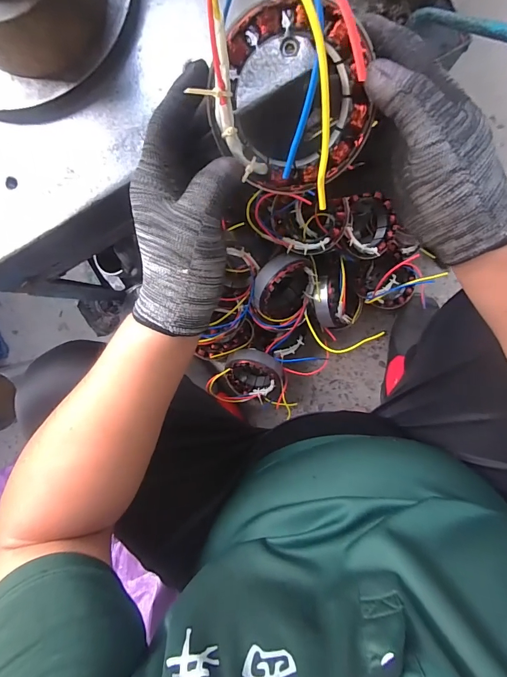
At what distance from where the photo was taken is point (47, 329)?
0.836 meters

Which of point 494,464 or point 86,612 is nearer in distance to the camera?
point 86,612

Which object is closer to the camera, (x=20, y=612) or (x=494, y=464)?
(x=20, y=612)

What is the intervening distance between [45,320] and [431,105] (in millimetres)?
850

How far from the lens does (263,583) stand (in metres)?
0.278

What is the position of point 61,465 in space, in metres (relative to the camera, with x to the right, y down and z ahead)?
(-0.155, 0.103, 0.297)

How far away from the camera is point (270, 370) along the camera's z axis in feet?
2.345

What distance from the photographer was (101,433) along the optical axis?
294 mm

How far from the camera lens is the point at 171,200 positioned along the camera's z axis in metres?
0.243

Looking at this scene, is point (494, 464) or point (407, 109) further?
point (494, 464)

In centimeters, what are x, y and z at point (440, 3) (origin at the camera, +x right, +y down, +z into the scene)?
(26.4, -47.2, 51.8)

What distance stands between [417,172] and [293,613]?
0.305 m

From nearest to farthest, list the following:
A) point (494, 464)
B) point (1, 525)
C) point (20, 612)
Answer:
1. point (20, 612)
2. point (1, 525)
3. point (494, 464)

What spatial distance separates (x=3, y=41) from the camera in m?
0.315

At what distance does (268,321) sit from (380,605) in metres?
0.469

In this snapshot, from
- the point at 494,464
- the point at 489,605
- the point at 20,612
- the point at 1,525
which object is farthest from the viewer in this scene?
the point at 494,464

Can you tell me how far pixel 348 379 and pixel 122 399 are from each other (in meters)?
0.632

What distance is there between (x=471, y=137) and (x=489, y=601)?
0.918 feet

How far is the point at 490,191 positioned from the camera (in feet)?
0.761

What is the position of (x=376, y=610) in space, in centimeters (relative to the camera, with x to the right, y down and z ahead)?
(7.9, 17.4, 23.6)

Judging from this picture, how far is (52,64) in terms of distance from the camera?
34.4cm

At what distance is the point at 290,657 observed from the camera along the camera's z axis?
22.2 centimetres

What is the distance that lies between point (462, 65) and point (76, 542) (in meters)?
1.032
